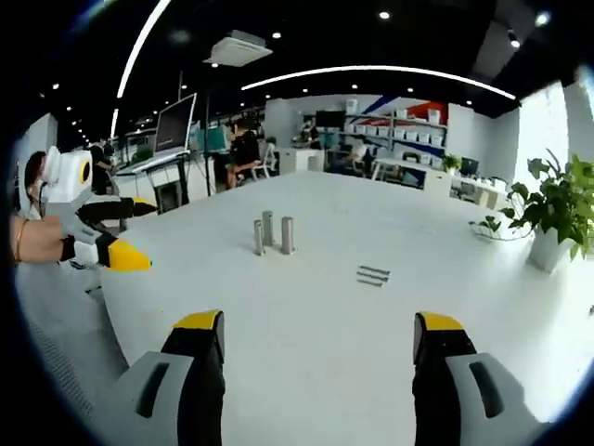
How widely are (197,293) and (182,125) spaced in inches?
27.80

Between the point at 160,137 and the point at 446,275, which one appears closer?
the point at 446,275

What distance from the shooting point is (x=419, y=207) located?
2.122 feet

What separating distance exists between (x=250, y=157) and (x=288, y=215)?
216.2cm

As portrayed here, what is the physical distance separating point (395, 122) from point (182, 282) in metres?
5.420

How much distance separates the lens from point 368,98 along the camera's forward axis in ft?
14.795

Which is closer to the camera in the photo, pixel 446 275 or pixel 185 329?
pixel 185 329

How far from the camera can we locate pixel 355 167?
415.5 cm

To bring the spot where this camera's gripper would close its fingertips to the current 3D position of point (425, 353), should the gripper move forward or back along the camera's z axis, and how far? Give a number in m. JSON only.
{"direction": "back", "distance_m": 0.041}

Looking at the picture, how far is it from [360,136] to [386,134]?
0.734 metres

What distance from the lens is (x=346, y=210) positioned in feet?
1.874

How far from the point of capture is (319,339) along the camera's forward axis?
190 mm

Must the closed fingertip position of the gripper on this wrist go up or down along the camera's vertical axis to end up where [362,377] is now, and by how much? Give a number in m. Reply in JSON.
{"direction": "down", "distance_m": 0.084}

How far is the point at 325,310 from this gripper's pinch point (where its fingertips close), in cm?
11.4

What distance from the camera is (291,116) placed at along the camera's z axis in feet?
18.020

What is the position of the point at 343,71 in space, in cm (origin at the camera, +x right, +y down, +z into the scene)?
(90.1, -406.8, 390.4)

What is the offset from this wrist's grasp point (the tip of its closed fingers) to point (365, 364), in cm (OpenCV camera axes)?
(5.3, 7.8, 3.3)

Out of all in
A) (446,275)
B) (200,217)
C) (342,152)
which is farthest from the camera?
(342,152)

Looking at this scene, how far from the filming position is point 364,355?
0.169m

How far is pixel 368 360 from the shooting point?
164 mm

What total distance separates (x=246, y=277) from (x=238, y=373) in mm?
155

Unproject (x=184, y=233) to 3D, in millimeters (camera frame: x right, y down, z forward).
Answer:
(-292, 15, 394)

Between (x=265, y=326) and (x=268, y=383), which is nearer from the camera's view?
(x=268, y=383)

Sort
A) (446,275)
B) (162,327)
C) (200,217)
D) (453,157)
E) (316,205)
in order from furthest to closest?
(453,157) → (316,205) → (200,217) → (446,275) → (162,327)

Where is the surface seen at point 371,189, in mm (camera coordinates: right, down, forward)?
(282, -172, 851)

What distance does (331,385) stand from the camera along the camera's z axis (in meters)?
0.139

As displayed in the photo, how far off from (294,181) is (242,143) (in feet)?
5.843
